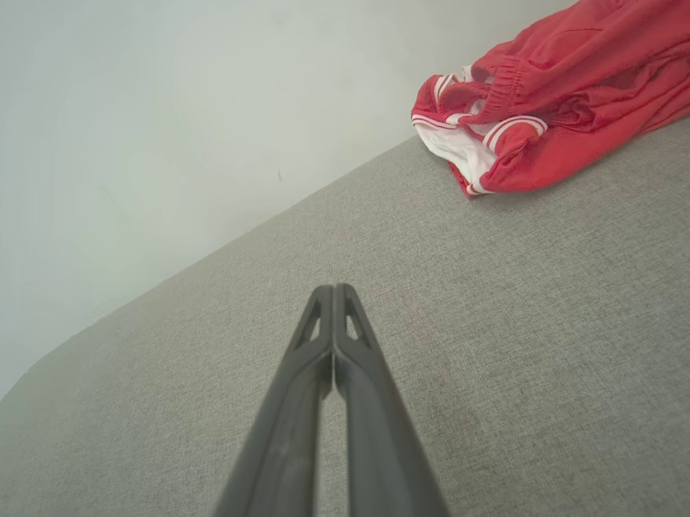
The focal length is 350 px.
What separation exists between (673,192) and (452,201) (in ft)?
0.43

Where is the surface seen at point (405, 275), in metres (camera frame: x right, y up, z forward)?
(0.041, -0.012, 0.244)

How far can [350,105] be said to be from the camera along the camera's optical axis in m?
0.57

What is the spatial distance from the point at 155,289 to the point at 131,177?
0.23m

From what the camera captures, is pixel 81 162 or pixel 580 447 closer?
pixel 580 447

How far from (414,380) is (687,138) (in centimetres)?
22.3

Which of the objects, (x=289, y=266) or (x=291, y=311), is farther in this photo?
(x=289, y=266)

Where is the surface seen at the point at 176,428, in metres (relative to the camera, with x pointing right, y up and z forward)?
(-0.123, -0.124, 0.248)

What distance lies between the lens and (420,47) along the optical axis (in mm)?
532

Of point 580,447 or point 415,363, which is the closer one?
point 580,447

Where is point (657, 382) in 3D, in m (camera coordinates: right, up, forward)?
(0.126, -0.050, 0.134)

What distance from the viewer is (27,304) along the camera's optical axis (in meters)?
0.73

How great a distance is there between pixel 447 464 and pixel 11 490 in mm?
413

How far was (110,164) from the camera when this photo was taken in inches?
23.40

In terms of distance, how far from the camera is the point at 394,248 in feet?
0.89

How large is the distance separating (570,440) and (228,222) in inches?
24.44

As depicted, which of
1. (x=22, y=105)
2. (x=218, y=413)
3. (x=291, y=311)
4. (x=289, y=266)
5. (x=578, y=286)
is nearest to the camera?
(x=578, y=286)

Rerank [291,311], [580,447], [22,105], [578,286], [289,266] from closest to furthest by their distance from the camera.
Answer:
1. [580,447]
2. [578,286]
3. [291,311]
4. [289,266]
5. [22,105]

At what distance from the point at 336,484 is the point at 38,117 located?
2.283ft

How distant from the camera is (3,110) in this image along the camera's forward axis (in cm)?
54.5

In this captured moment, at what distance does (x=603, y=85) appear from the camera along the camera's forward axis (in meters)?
0.23

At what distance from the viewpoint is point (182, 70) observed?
0.53 metres

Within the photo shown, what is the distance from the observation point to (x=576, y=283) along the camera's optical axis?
7.12 inches
